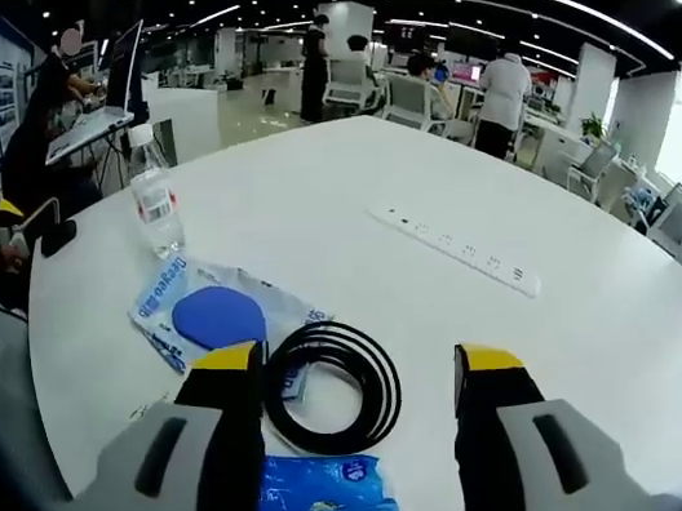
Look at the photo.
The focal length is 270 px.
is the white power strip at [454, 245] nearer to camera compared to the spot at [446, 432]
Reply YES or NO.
NO
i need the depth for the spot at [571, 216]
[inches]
20.0 inches
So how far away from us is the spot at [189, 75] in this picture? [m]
4.203 metres
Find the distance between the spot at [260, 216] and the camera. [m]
0.416 metres
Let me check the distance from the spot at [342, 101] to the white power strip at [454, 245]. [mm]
2722 millimetres
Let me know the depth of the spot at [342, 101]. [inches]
101.1 inches
